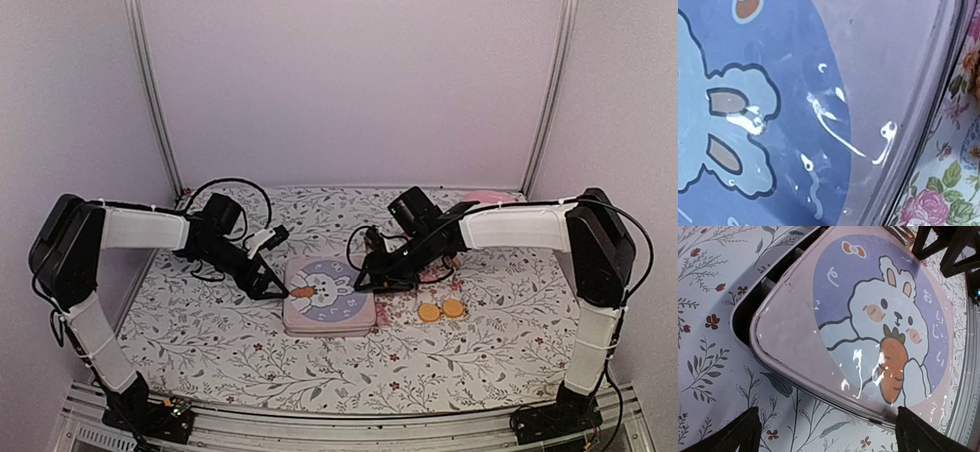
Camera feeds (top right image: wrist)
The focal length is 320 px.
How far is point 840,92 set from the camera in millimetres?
88

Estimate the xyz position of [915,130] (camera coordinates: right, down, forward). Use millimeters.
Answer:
(24, 5, 84)

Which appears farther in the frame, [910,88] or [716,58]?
[716,58]

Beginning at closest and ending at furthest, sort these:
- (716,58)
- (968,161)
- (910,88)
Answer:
(910,88), (716,58), (968,161)

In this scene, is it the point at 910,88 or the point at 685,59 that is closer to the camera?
the point at 910,88

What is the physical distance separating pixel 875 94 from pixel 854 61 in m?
0.011

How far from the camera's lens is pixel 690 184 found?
0.419 ft

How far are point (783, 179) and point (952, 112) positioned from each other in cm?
7.4

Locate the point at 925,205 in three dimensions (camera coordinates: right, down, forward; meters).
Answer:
(0.047, 0.044, 0.143)

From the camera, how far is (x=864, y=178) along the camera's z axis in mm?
89

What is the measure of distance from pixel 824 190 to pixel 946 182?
71mm

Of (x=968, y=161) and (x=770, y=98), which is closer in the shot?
(x=770, y=98)

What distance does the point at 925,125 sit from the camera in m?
0.086

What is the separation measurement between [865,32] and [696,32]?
6.6 centimetres

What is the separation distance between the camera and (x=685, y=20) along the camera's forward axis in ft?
0.366

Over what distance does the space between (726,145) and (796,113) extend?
3.5 cm

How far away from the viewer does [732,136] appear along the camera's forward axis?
0.110 meters

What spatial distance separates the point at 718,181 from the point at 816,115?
55 mm

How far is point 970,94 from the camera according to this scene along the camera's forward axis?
0.127 metres

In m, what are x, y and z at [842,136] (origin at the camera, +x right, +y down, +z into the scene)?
(0.004, 0.007, 0.089)

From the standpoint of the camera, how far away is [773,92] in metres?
0.098

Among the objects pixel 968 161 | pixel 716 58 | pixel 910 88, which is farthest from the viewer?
pixel 968 161

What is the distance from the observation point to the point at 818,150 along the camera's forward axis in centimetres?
9.4
